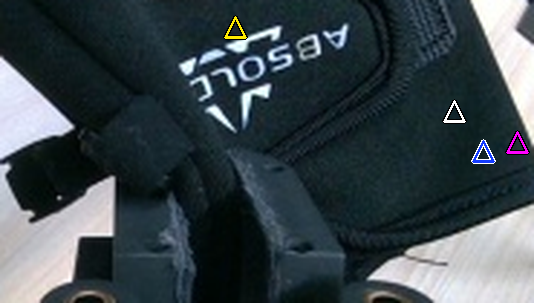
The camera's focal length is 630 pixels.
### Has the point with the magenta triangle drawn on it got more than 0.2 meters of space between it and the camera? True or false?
false

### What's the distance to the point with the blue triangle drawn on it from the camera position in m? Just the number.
0.114

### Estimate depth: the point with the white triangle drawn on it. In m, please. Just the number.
0.112

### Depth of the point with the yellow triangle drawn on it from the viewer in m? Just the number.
0.096

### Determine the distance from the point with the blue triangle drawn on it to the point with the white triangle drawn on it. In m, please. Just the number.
0.008

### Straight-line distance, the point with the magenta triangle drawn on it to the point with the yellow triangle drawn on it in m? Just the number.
0.053

